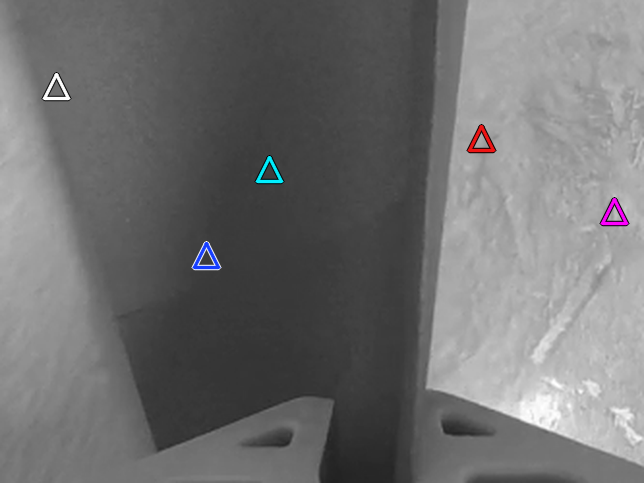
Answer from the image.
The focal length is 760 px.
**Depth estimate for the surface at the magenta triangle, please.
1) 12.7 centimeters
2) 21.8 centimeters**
1)

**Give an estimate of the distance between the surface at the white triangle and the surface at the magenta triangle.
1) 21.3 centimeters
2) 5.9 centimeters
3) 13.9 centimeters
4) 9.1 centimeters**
4)

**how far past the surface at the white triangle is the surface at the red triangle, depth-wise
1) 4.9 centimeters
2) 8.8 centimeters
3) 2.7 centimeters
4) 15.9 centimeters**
3)

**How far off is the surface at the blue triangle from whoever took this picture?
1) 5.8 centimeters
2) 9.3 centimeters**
2)

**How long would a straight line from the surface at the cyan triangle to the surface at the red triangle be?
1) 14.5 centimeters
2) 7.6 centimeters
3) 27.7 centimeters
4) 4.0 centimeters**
4)

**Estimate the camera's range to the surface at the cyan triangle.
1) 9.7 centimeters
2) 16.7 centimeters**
1)

